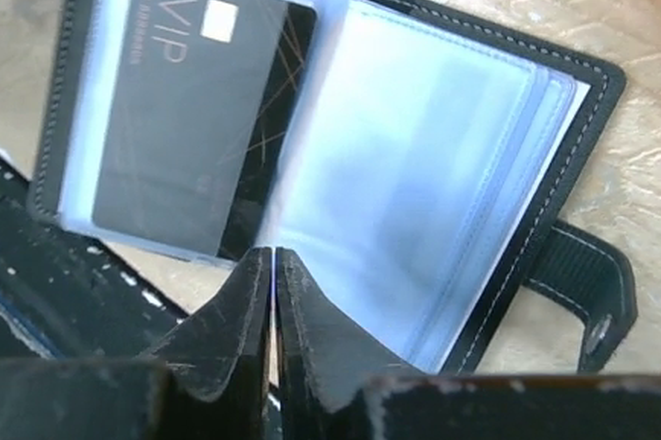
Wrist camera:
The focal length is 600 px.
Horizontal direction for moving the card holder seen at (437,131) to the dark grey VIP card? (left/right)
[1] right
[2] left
2
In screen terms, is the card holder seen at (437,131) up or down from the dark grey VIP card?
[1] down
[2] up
1
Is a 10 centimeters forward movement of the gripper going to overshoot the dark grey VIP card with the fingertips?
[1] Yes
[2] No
1
